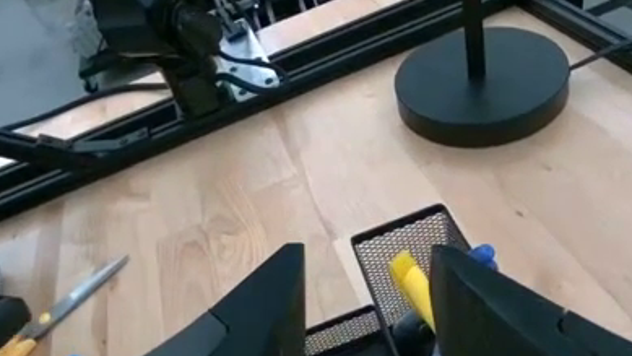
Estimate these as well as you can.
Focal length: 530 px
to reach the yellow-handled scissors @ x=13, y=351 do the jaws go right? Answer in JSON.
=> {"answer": false}
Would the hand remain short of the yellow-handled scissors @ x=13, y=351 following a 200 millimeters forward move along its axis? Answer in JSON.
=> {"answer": false}
